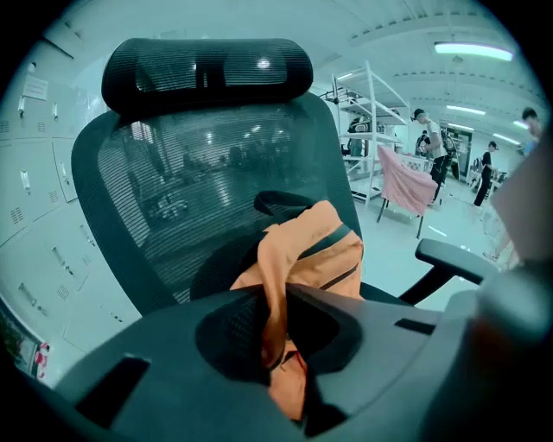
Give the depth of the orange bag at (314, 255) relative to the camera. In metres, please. 0.132
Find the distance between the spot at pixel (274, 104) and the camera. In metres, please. 0.211
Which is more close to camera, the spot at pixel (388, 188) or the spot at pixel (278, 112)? spot at pixel (278, 112)
